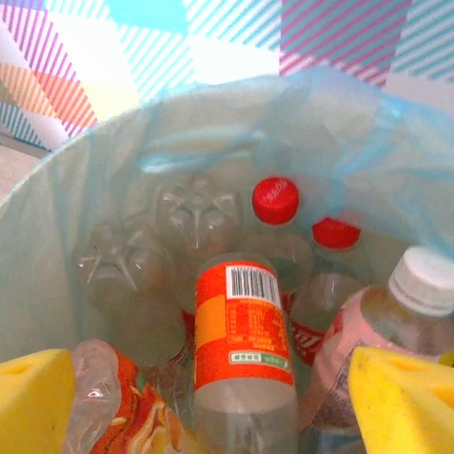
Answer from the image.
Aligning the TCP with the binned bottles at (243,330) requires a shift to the right.
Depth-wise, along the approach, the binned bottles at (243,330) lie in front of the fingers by 93 mm.
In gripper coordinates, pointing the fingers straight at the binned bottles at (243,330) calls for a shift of 19 mm to the right and 71 mm down.
